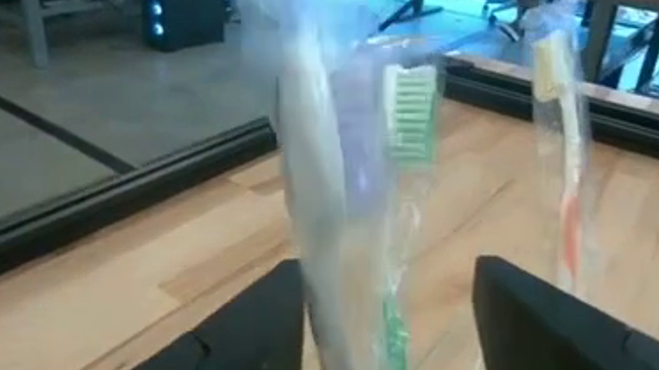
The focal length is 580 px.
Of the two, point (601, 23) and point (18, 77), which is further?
point (18, 77)

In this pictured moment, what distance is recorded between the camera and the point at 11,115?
8.719 feet

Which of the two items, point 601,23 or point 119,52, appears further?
point 119,52

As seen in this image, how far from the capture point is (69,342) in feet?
0.94

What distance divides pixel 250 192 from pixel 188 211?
50 millimetres

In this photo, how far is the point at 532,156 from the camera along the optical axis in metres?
0.51

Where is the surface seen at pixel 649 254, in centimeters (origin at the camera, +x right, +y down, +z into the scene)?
(21.6, 4.7, 38.2)

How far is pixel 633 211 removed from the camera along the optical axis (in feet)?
1.42

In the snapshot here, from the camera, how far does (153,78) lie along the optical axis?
3.20 metres

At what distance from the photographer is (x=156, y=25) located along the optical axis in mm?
3595

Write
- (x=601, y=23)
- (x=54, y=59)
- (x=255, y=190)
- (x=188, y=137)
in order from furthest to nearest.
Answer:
(x=54, y=59)
(x=188, y=137)
(x=601, y=23)
(x=255, y=190)

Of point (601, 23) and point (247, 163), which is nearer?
point (247, 163)

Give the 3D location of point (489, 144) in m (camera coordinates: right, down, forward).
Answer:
(0.149, -0.038, 0.529)

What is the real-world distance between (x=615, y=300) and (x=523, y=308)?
296 millimetres

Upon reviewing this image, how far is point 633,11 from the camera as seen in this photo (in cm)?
161.7

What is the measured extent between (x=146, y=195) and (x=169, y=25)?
346.3cm

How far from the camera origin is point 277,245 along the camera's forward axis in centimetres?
36.9

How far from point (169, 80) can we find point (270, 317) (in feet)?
10.76

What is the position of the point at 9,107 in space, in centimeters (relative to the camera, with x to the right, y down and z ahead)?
(-151.9, -37.1, 274.2)

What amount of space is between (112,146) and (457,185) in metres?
2.23

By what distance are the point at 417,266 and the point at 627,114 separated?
351 millimetres

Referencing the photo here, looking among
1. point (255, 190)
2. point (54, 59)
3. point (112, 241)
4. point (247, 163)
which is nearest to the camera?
point (112, 241)

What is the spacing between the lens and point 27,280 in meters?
0.32
